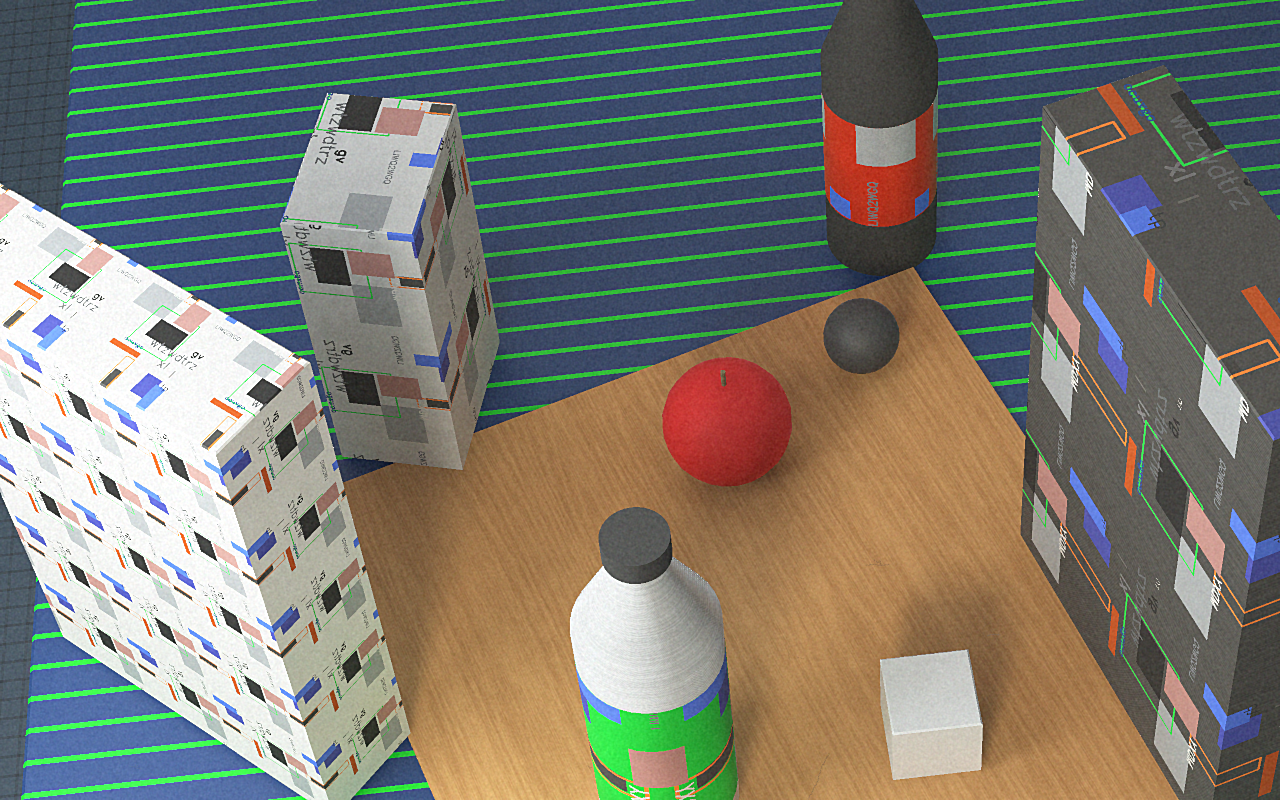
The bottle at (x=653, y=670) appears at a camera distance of 1.17 m.
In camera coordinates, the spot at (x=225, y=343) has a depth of 1.12 m.
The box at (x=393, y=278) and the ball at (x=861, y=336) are 0.26 m apart.
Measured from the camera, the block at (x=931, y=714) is 1.27 m away.
